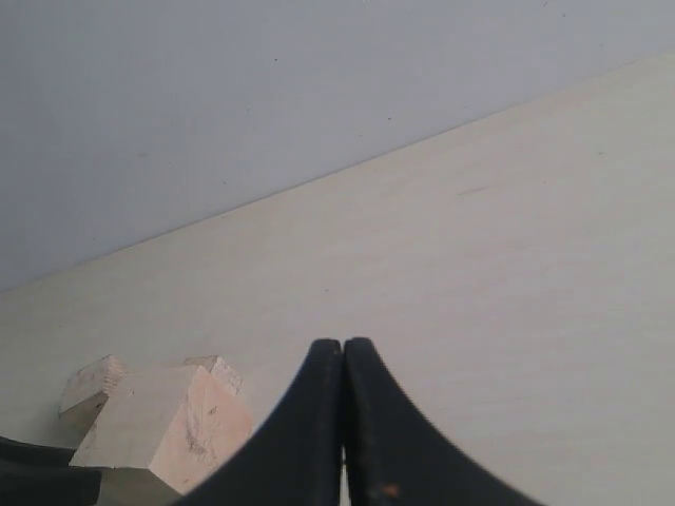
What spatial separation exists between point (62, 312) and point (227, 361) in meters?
0.363

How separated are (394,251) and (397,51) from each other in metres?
0.232

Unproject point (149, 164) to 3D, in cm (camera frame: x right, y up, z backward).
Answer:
(-25.2, 9.2, -70.7)

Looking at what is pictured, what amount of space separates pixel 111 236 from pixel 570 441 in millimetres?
699

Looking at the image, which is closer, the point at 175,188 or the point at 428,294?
the point at 428,294

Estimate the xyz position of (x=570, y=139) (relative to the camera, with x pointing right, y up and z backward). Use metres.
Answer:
(0.232, 0.092, -0.518)

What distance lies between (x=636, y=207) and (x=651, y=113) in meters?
0.133

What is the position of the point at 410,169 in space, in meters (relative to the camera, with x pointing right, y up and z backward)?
(0.088, 0.075, -0.609)

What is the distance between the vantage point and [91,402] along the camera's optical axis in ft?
1.550

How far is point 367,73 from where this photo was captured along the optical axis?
0.598 meters

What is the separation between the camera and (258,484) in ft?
0.213

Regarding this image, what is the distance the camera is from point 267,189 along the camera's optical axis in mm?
716

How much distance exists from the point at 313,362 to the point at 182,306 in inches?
21.02

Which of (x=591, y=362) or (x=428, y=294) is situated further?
(x=428, y=294)

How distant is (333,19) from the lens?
1.848 ft

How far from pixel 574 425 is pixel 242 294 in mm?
359

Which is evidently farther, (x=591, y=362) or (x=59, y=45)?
(x=59, y=45)

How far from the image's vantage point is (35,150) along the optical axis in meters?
0.706

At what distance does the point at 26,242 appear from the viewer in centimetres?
82.2

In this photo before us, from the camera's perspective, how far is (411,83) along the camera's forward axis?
602mm

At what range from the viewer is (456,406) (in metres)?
0.354

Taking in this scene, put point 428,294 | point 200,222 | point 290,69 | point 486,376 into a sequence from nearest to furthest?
point 486,376
point 428,294
point 290,69
point 200,222

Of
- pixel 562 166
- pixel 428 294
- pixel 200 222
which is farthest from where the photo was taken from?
pixel 200 222
